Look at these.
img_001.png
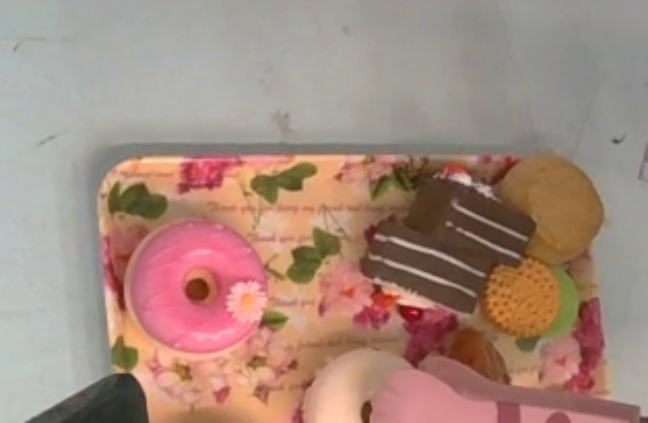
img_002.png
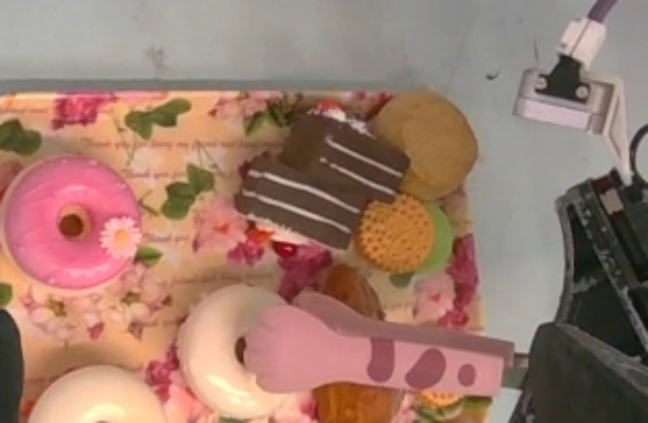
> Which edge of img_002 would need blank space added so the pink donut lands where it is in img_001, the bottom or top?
Top.
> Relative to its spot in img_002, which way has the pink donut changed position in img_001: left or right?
Right.
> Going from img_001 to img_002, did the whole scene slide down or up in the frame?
Up.
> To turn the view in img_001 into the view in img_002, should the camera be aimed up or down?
Down.
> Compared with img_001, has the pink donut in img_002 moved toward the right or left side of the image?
Left.
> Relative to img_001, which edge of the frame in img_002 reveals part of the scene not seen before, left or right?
Right.
